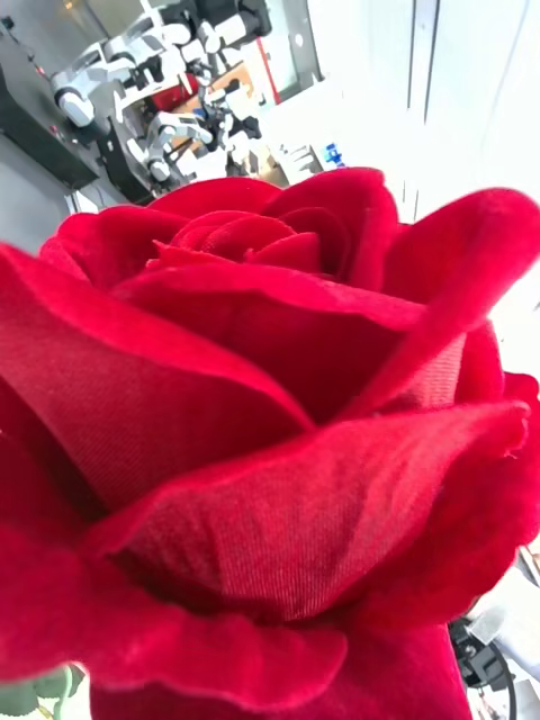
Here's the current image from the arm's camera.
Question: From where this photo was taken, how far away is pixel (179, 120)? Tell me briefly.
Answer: From the lens, pixel (179, 120) is about 344.7 cm away.

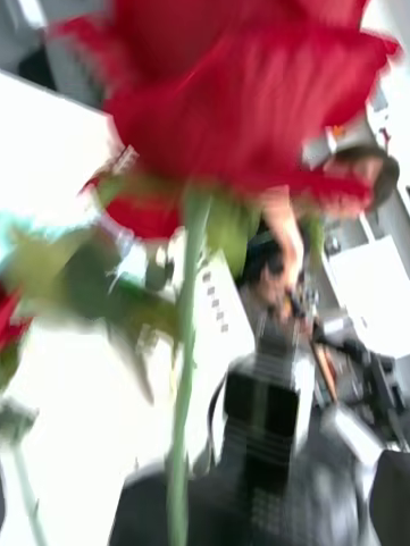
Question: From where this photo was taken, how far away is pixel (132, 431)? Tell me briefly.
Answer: From the lens, pixel (132, 431) is about 57.7 cm away.

